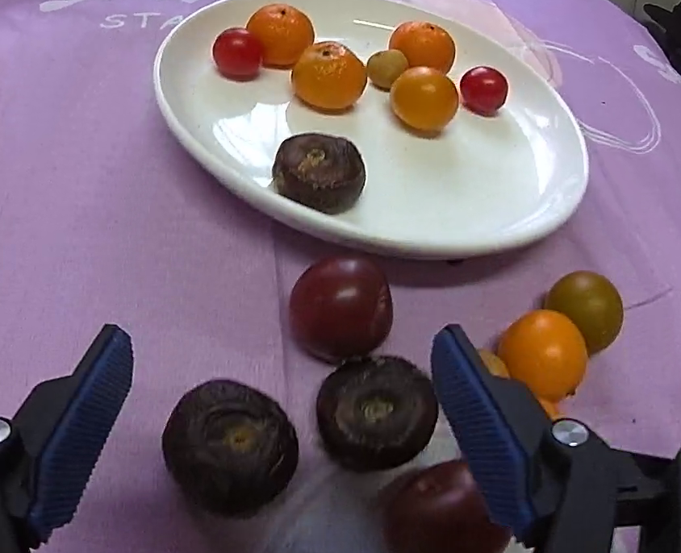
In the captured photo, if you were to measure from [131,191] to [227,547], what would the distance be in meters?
0.16

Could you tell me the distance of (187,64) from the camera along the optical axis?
0.26 m

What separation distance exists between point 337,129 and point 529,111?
0.455ft

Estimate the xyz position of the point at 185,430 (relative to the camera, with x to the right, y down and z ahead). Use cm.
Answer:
(-4.7, 4.9, 14.5)

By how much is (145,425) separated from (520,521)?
0.436 feet

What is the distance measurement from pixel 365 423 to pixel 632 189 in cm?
26.5

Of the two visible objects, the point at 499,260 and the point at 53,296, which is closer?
the point at 53,296

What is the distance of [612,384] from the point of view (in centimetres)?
21.2

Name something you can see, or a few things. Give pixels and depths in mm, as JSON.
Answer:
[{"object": "small red tomato", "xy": [237, 52], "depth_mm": 262}, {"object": "white plate", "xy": [530, 193], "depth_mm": 265}]

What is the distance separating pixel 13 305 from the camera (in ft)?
0.56

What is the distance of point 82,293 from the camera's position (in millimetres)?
183

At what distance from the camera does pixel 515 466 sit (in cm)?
7.8

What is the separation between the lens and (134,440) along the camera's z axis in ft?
0.52

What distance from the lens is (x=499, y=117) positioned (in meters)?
0.31

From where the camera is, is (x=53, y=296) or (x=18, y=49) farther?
(x=18, y=49)

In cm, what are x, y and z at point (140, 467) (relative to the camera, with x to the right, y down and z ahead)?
(-6.6, 6.8, 15.2)

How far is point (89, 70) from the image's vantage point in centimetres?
26.3

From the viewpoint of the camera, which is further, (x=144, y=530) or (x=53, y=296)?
(x=53, y=296)
